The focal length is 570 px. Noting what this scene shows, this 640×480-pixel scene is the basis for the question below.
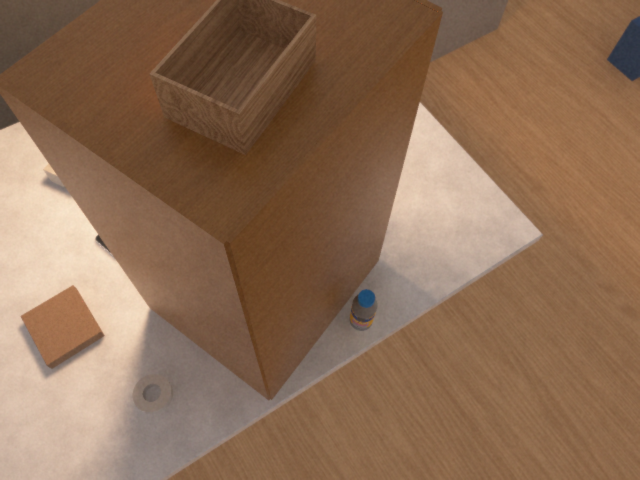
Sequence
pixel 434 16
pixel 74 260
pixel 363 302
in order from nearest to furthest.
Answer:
pixel 434 16
pixel 363 302
pixel 74 260

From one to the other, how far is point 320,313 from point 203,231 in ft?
1.648

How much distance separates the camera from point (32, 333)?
1046 mm

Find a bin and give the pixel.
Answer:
(235, 68)

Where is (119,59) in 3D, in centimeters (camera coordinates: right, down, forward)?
(-20.0, -18.0, 56.5)

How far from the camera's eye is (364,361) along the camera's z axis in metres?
1.740

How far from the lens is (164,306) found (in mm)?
957

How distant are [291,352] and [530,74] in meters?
1.848

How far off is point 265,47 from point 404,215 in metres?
0.691

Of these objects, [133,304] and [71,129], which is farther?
[133,304]

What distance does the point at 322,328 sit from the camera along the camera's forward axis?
1.048 meters

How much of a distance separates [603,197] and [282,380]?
60.94 inches

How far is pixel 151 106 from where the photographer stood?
1.766ft

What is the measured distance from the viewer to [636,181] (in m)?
2.068

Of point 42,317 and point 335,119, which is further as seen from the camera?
point 42,317

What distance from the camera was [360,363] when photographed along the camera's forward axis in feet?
5.699

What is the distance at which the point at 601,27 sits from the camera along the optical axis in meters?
2.433

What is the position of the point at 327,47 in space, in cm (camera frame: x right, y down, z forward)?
(0.8, -19.6, 57.8)
